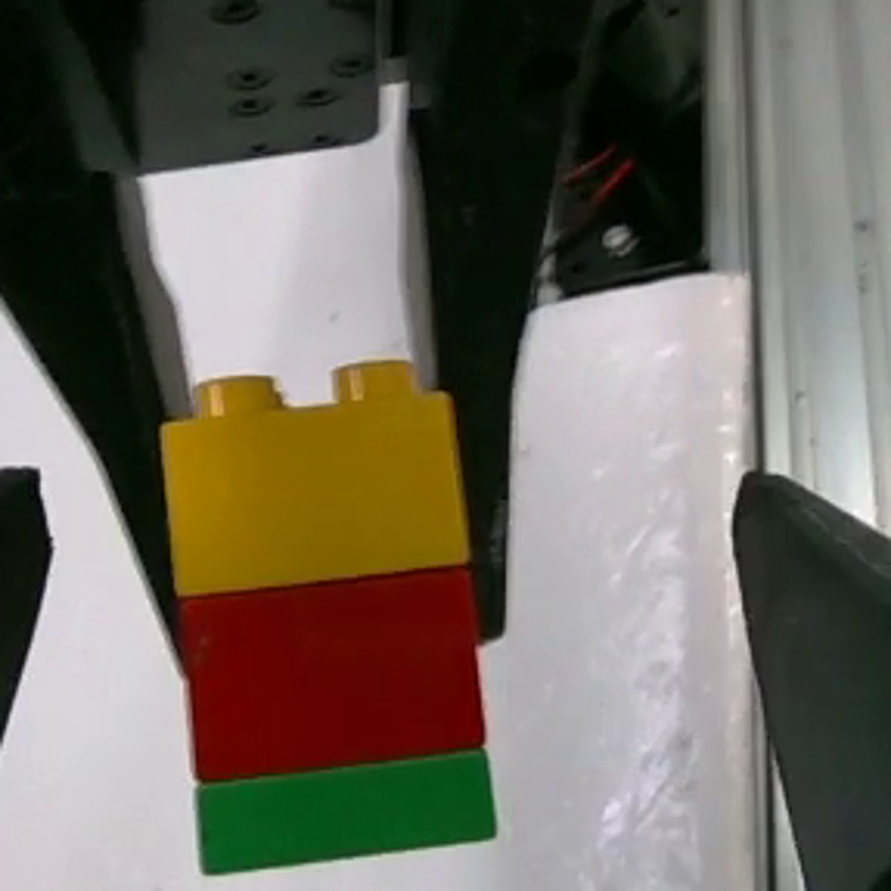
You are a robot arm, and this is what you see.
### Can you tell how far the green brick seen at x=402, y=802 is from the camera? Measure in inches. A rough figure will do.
Approximately 5 in

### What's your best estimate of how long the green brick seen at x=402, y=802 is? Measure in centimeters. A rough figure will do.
Approximately 3 cm

